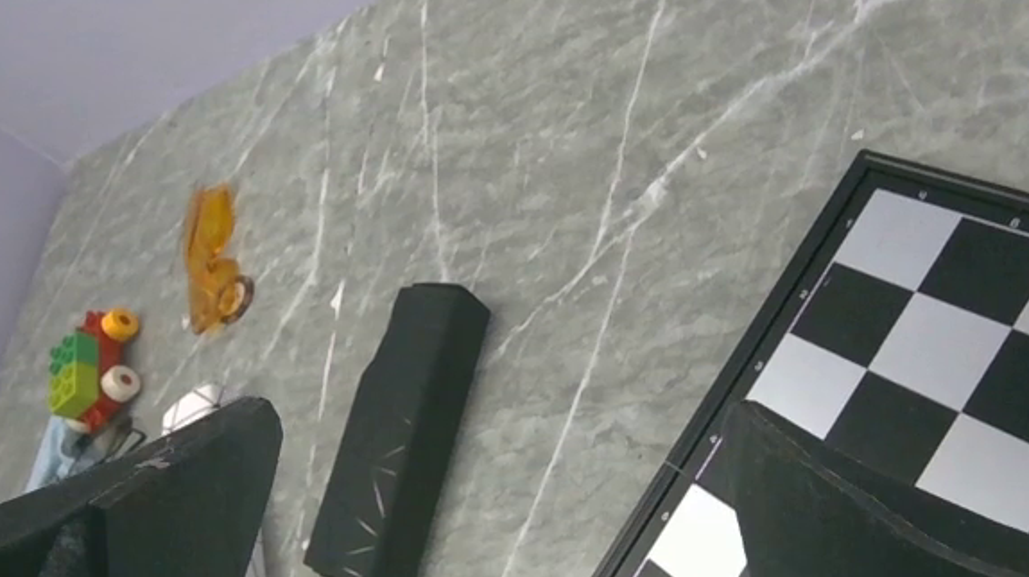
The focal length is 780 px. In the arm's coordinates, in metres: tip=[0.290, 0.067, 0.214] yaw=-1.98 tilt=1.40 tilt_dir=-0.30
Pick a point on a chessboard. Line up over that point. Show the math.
Chessboard: pixel (1010, 341)
Going straight down, the gripper lands at: (808, 575)
Gap right in the image ≈ 0.089 m
Gap up in the image ≈ 0.067 m
Image right, in the arm's axes = (cos(yaw), sin(yaw)) = (cos(-1.98), sin(-1.98)) = (-0.398, -0.917)
Image up, in the arm's axes = (-sin(yaw), cos(yaw)) = (0.917, -0.398)
Move = gap right × image right + gap up × image up = 0.089 × (-0.398, -0.917) + 0.067 × (0.917, -0.398) = (0.026, -0.108) m
Target = tip + move = (0.290, 0.067) + (0.026, -0.108) = (0.316, -0.041) m
Distance to move = √(0.026² + (-0.108)²) = 0.111 m
Lined up before the move (within 0.02 m)? 0.111 ≥ 0.02, so no
